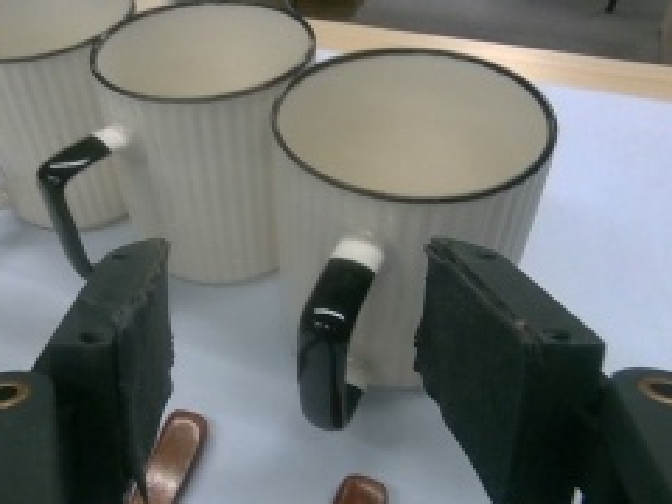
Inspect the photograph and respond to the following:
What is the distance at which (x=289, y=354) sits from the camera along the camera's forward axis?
243 mm

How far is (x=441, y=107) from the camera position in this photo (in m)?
0.23

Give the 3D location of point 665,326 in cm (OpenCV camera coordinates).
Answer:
(12.8, 2.9, 26.3)

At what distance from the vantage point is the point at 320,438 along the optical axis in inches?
8.56

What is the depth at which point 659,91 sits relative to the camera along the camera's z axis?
0.44 metres

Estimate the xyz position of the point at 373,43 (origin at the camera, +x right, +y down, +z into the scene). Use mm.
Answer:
(28, -165, 488)

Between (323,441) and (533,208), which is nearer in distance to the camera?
(533,208)

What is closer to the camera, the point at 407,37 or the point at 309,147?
the point at 309,147

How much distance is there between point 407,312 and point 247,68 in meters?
0.14

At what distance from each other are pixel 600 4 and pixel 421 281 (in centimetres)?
231.7

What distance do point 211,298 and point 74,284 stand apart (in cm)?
6.5

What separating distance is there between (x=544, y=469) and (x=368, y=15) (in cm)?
219.5

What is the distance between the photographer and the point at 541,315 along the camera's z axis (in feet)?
0.26

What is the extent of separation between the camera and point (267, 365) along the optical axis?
23.8 cm

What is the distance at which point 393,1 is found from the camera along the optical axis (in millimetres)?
2197

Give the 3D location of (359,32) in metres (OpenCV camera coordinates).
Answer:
(0.018, -0.180, 0.503)

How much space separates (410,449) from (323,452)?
30 millimetres

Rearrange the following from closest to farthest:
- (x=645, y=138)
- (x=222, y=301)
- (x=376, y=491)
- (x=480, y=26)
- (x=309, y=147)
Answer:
(x=376, y=491) < (x=309, y=147) < (x=222, y=301) < (x=645, y=138) < (x=480, y=26)

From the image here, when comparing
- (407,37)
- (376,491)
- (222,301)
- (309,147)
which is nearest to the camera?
(376,491)

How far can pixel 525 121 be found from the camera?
206 millimetres

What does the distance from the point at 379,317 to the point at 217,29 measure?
15.0 cm

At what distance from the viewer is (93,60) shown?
216 mm

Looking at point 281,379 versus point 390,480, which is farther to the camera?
point 281,379
